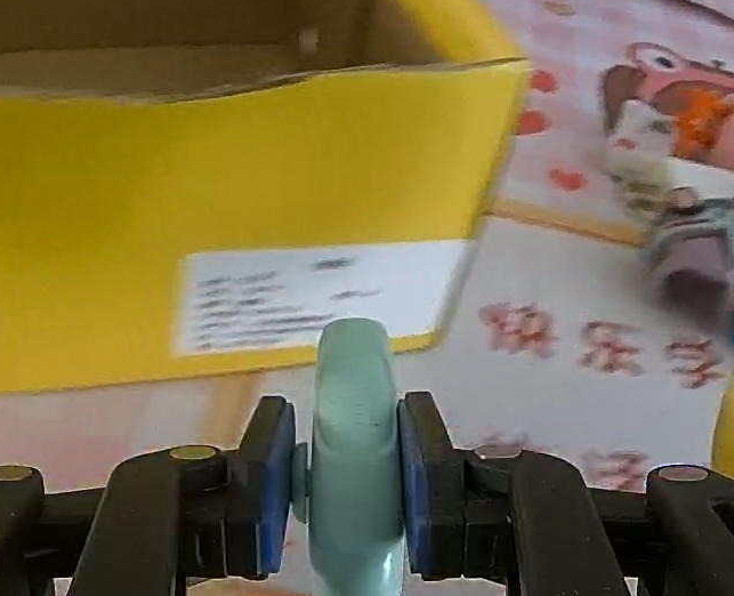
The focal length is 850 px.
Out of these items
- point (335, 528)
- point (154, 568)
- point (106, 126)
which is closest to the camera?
point (154, 568)

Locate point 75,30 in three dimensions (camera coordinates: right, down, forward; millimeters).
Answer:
(-142, -128, 382)

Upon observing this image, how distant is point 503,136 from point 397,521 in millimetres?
145

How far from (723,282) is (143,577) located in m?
0.286

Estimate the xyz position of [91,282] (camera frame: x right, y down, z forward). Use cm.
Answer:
(-7.6, -0.3, 22.7)

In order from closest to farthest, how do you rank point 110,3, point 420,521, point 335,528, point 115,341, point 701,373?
point 420,521, point 335,528, point 115,341, point 701,373, point 110,3

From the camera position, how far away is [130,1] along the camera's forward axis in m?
0.381

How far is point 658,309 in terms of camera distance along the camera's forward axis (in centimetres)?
34.0

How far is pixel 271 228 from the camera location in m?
0.234

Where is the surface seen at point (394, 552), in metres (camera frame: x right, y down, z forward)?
(0.004, 0.037, 0.120)

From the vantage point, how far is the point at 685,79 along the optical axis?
0.499 metres

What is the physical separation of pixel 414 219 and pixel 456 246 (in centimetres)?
2.2

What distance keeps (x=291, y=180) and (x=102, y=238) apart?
0.053 m

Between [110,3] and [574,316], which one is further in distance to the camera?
[110,3]

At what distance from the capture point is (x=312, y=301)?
262 millimetres

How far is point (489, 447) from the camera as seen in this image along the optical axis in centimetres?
27.5

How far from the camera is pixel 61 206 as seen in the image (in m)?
0.205

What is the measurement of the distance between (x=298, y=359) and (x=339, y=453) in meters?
0.164

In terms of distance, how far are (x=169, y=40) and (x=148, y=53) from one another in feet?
0.041

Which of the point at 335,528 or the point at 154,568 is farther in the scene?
the point at 335,528

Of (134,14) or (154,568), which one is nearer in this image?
(154,568)

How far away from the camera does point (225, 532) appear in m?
0.096

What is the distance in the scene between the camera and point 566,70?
0.474 m
